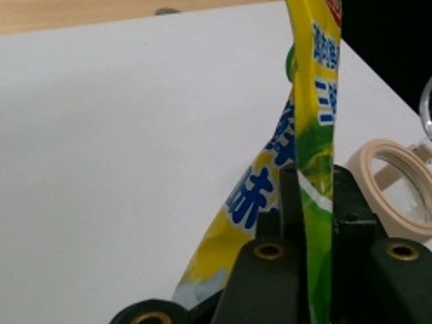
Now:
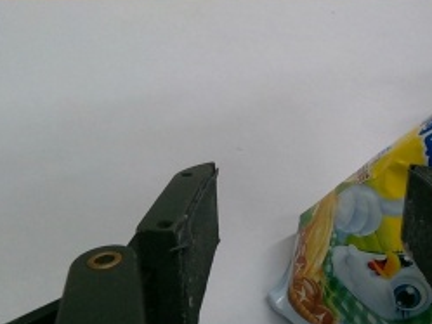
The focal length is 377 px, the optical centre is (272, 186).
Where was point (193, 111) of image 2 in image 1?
out of view
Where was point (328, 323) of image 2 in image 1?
out of view
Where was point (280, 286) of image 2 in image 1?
out of view
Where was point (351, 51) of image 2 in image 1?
[166, 90]
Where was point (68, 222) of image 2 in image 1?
out of view
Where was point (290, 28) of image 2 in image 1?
[79, 74]
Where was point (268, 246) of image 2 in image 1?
out of view
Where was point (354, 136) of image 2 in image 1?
[163, 208]
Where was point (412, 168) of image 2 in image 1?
on the gripper
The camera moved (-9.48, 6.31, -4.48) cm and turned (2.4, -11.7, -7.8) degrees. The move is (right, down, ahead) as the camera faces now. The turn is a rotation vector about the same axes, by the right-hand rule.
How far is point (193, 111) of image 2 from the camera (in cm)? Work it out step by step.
In image 1: out of view, so can't triangulate
Estimated depth ~ 26.4 cm
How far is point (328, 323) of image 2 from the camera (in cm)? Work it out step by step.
In image 1: out of view, so can't triangulate
Estimated depth ~ 17.9 cm
